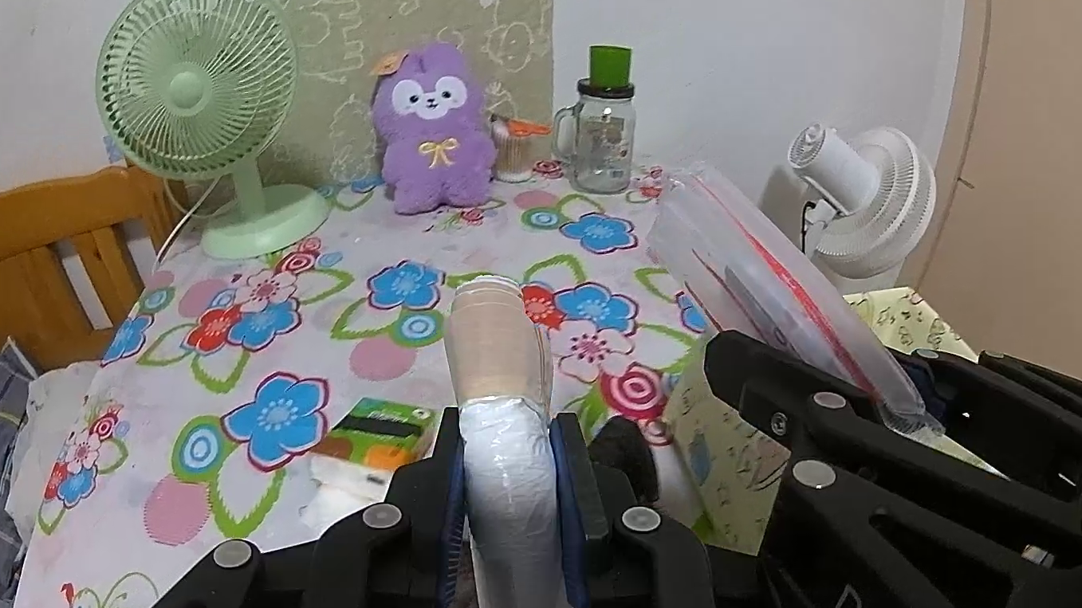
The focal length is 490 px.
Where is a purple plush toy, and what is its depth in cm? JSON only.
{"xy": [431, 131], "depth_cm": 54.8}
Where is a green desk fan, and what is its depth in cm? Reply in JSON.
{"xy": [198, 99], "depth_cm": 36.2}
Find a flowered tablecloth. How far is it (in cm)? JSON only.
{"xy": [278, 343], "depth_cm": 38.9}
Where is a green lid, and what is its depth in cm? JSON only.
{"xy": [611, 67], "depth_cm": 53.2}
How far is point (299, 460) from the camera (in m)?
0.294
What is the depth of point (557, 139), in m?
0.700
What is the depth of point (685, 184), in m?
0.133
